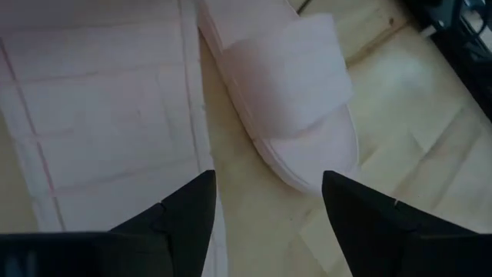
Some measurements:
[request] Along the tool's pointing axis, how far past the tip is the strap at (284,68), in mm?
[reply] Approx. 83 mm.
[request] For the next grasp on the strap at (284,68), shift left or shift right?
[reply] From what I can see, right.
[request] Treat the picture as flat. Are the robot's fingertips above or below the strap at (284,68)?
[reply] In the picture, the robot's fingertips are below the strap at (284,68).
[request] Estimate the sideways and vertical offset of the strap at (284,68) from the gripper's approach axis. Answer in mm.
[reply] Shift 15 mm to the right and 43 mm up.
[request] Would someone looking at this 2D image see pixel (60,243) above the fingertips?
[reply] No.
